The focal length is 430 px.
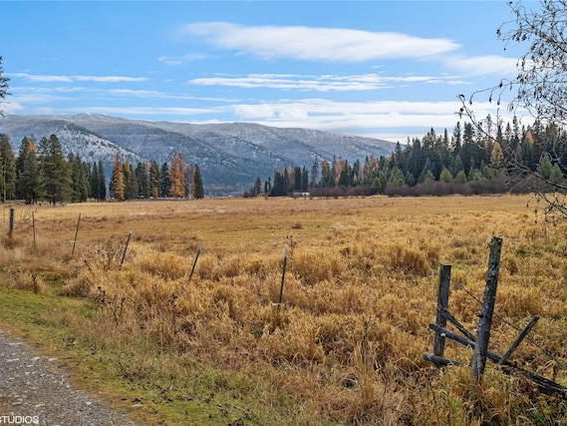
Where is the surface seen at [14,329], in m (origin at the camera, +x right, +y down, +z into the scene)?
(-5.44, 2.36, 8.69)

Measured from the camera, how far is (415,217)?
34261 mm

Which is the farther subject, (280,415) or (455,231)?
(455,231)

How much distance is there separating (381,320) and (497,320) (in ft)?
7.82

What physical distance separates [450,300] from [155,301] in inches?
287

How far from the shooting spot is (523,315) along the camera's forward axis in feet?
31.6

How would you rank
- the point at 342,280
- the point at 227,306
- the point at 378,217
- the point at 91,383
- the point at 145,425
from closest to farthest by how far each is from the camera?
the point at 145,425 < the point at 91,383 < the point at 227,306 < the point at 342,280 < the point at 378,217

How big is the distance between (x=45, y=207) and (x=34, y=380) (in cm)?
7146

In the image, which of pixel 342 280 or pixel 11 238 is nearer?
pixel 342 280

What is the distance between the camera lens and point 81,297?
12503 mm

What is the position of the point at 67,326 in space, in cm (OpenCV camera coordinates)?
(-455, 239, 905)

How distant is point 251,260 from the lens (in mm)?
14932

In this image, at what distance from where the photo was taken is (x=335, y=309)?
10235 mm

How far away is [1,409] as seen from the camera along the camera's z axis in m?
5.23

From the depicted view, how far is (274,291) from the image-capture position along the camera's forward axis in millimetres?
11693

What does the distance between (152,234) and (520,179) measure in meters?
25.4

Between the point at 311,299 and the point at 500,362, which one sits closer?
the point at 500,362

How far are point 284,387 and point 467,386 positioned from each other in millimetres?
2484

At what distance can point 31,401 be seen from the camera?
5.47 m

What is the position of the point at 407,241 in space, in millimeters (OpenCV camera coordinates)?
(4856, 1139, 17095)

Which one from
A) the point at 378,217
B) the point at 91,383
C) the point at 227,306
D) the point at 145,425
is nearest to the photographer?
the point at 145,425

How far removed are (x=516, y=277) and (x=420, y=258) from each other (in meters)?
2.93

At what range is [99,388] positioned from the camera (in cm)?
601
